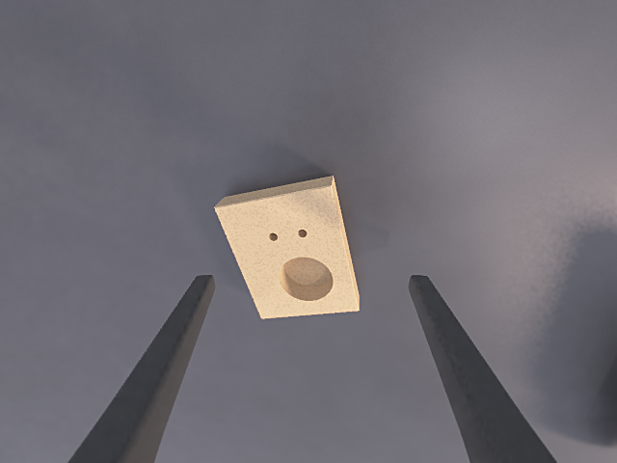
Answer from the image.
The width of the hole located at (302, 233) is 4 millimetres.
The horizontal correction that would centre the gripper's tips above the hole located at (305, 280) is 18 millimetres.
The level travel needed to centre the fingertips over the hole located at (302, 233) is 12 millimetres.
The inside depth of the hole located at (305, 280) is 12 millimetres.
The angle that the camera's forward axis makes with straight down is 30 degrees.
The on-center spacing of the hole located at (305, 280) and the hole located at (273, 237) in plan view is 28 millimetres.
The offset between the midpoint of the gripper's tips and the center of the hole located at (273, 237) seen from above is 22 millimetres.
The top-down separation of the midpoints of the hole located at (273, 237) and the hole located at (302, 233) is 14 millimetres.
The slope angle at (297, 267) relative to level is 0 degrees.
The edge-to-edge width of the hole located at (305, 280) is 27 millimetres.
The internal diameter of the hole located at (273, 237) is 4 millimetres.
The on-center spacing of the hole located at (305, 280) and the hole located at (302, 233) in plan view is 26 millimetres.
